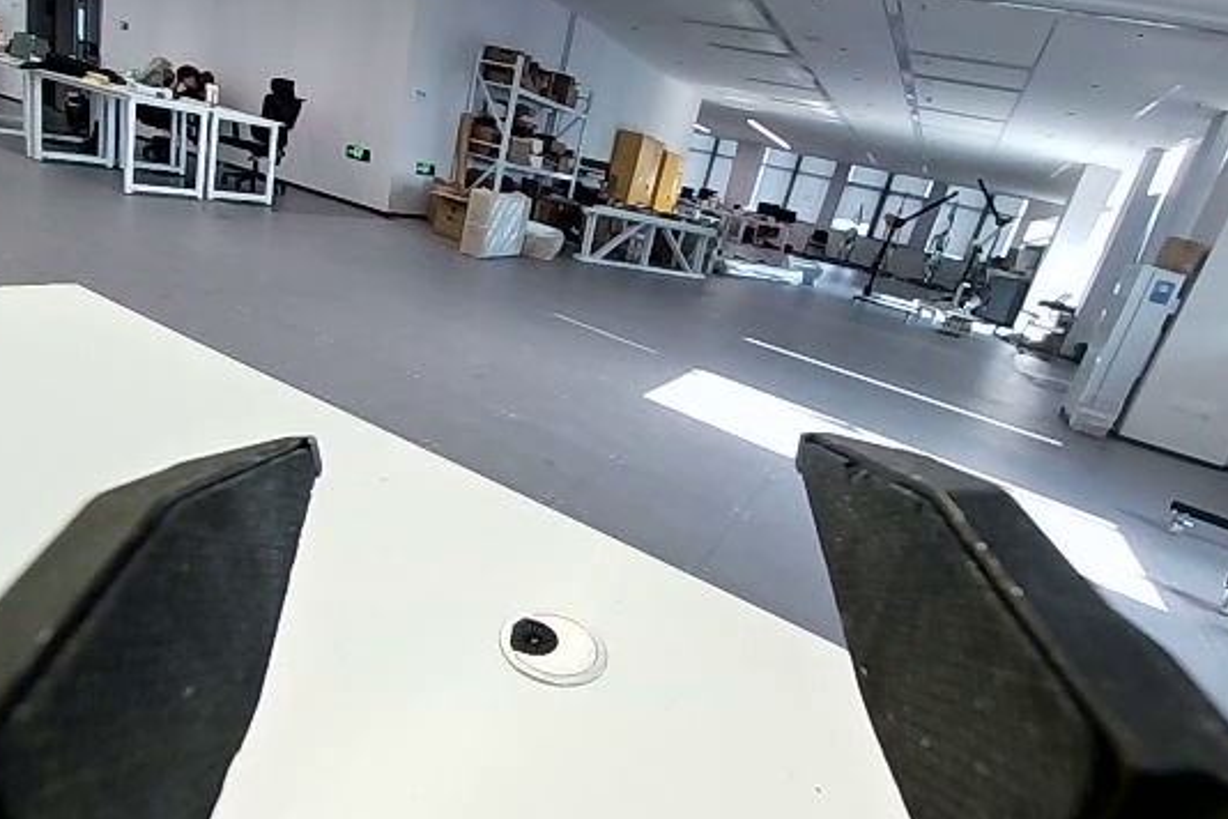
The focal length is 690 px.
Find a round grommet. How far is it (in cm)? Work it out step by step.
Pixel: (546, 645)
Edges: (502, 649), (603, 649)
Apparent size = 603 - 502 = 101 px
Real size ≈ 5.5 cm
Depth = focal length × real size / apparent size = 690 × 5.5 / 101 = 37.6 cm
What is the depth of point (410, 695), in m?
0.319
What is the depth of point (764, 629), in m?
0.423
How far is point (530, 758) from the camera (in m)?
0.300
